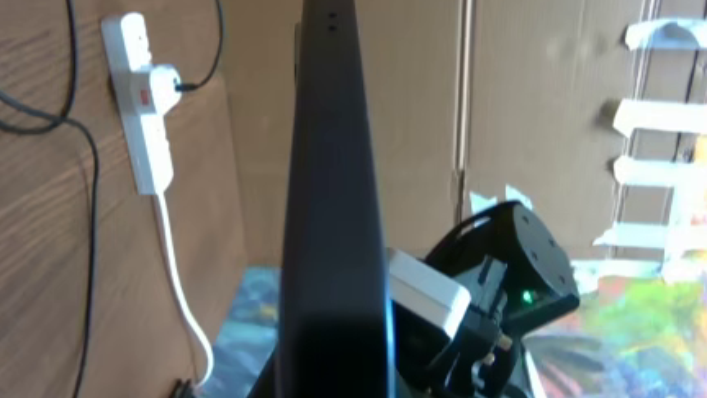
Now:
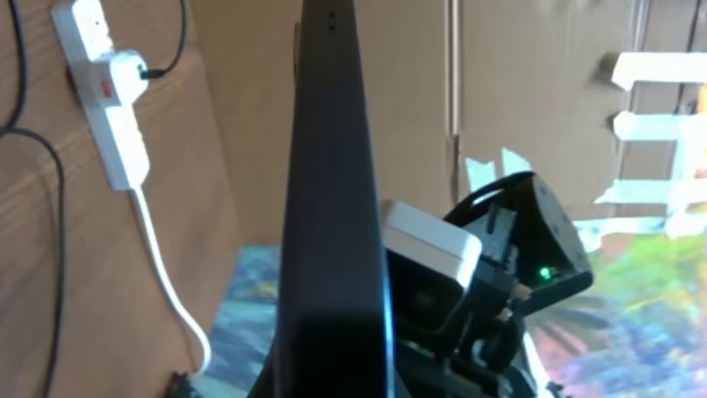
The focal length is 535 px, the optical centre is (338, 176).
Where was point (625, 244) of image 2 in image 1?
[622, 287]
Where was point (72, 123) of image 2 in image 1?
[110, 127]
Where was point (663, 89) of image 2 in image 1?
[661, 137]
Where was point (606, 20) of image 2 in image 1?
[608, 69]
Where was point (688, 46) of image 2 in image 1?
[685, 98]
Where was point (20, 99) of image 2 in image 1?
[70, 98]
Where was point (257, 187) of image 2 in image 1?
[267, 209]
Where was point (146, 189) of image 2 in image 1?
[168, 196]
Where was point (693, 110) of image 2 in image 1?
[689, 159]
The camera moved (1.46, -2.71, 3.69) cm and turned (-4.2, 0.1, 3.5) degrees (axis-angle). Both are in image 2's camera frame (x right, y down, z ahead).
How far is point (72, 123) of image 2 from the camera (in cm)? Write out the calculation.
Match in image 1: (110, 127)
Lens distortion: small
With the camera's turn undone = (110, 127) rotated by (4.2, -0.1, -3.5) degrees = (103, 101)
Disparity in x = 103 - 72 = 31 px
Pixels from centre = 103 - 338 = -235 px
Depth = (focal length * move right - pixels from centre * move ahead) / disparity = (535 * 1.46 - (-235) * 3.69) / 31 = (781.1 - (-867.15)) / 31 = 1648.25 / 31 = 53.2 cm
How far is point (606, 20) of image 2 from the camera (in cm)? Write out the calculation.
Match in image 1: (608, 69)
Lens distortion: small
With the camera's turn undone = (608, 69) rotated by (4.2, -0.1, -3.5) degrees = (604, 11)
Disparity in y = 11 - 20 = -9 px, too small to triangulate
Estimated depth: about 87.8 cm
